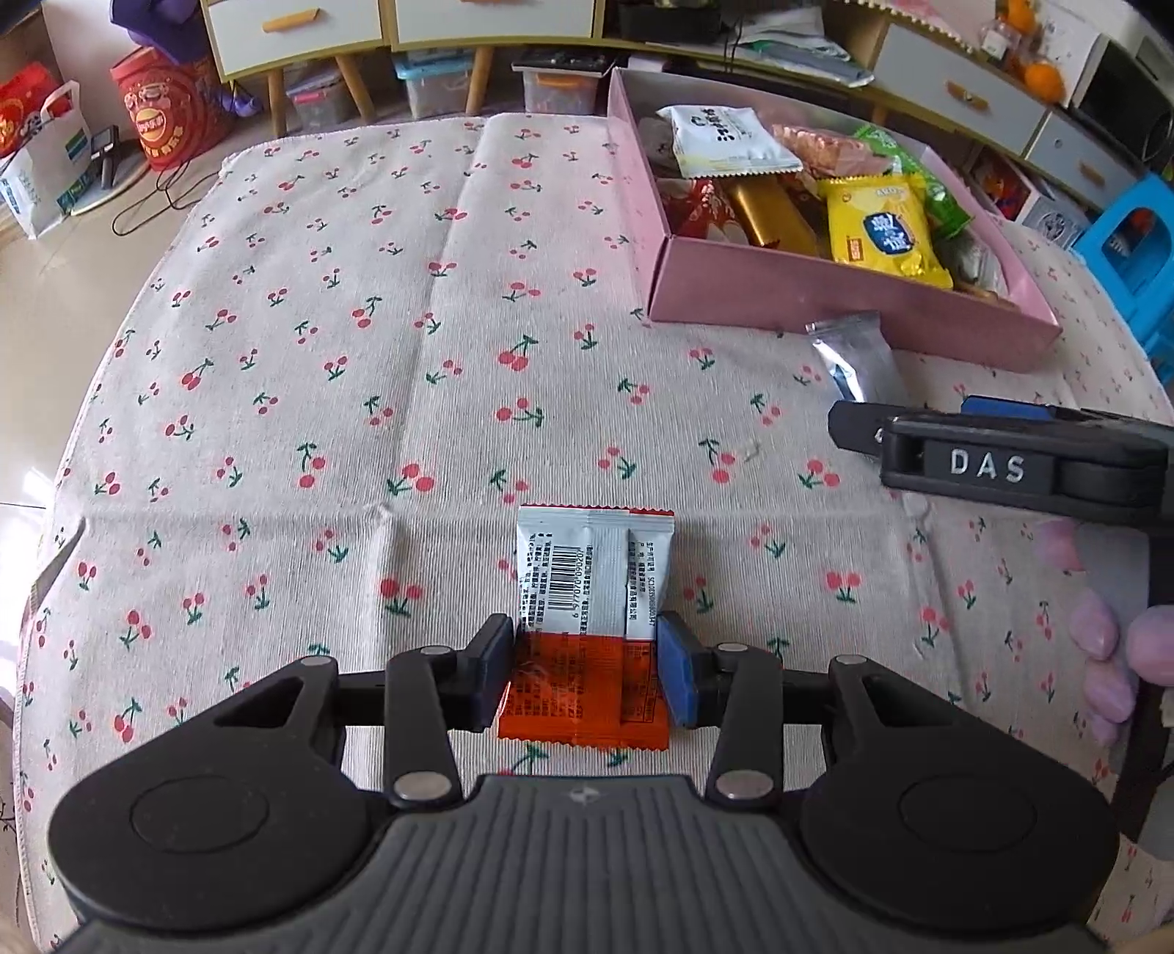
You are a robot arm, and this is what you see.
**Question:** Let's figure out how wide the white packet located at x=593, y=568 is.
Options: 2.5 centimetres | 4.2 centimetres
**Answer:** 4.2 centimetres

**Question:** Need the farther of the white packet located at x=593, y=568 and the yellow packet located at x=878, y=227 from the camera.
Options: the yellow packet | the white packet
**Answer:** the yellow packet

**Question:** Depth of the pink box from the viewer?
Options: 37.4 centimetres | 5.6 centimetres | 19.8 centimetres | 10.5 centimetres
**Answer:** 19.8 centimetres

